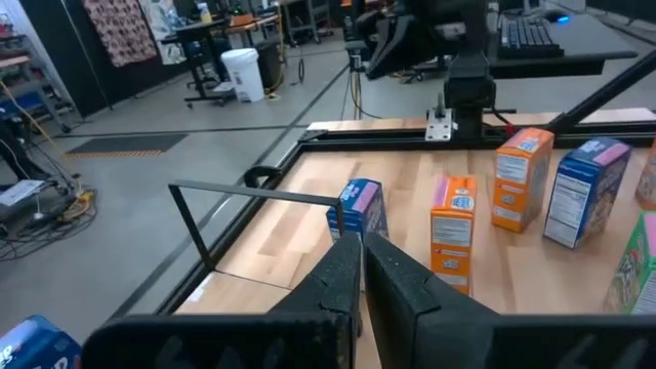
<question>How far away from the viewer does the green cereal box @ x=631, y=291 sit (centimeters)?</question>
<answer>27.3 centimeters</answer>
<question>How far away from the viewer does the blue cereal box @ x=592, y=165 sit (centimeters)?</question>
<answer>35.9 centimeters</answer>
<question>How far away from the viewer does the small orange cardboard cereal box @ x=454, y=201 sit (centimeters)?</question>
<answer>34.3 centimeters</answer>
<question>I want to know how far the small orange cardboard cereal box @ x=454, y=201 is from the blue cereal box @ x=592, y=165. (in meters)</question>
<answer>0.164 meters</answer>
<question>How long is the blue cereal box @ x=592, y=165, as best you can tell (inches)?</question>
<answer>5.3 inches</answer>
